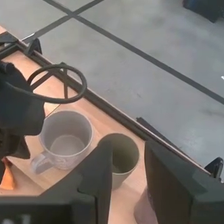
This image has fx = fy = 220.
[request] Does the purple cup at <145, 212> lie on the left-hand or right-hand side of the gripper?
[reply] right
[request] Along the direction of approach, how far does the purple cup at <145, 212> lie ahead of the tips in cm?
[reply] 22.0cm
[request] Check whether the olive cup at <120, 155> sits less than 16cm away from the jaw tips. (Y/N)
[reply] N
